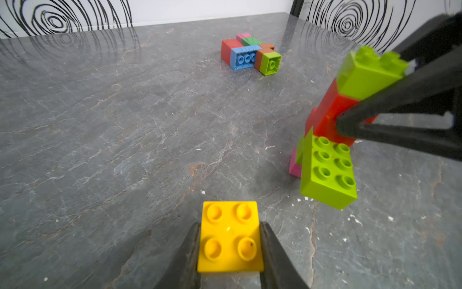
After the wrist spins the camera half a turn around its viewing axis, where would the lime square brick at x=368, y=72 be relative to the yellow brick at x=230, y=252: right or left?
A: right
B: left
B
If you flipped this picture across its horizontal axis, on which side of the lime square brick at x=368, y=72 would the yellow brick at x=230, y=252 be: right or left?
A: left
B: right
A
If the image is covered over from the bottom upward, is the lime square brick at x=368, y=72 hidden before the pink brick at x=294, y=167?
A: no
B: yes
A
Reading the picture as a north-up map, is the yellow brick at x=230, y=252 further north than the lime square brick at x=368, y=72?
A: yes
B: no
B
